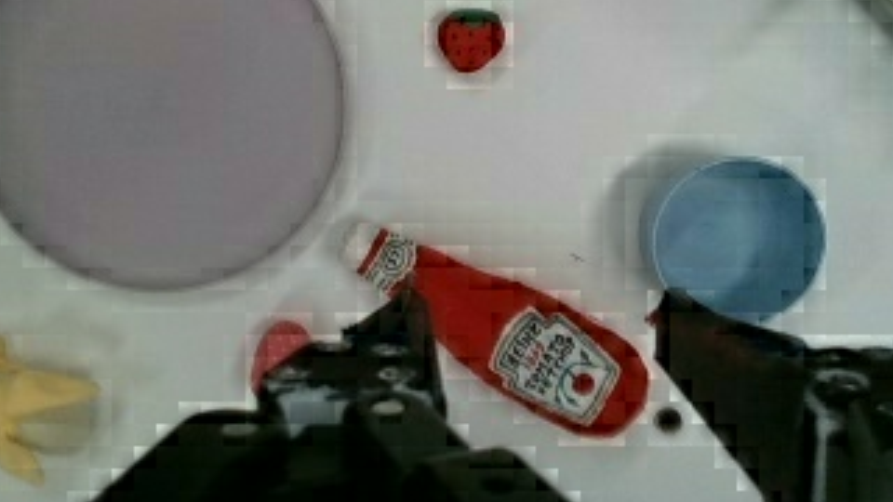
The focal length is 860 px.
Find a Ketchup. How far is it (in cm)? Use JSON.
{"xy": [548, 355], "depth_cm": 53.2}
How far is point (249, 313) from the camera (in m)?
0.564
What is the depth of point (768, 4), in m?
0.581
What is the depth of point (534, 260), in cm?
57.2
